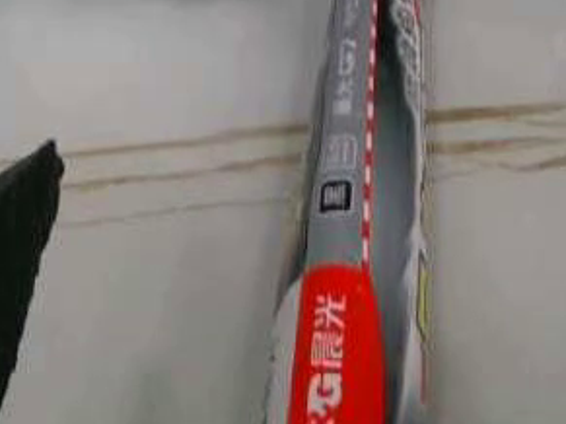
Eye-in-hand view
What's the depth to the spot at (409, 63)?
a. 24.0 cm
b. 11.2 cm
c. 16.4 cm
c
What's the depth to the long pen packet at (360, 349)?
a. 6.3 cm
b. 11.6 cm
b
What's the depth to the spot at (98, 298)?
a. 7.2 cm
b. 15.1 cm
b
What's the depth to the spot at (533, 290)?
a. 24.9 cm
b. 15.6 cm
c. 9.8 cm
b
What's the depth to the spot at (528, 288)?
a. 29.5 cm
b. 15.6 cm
b
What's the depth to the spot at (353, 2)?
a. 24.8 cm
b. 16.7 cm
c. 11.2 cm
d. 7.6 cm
b
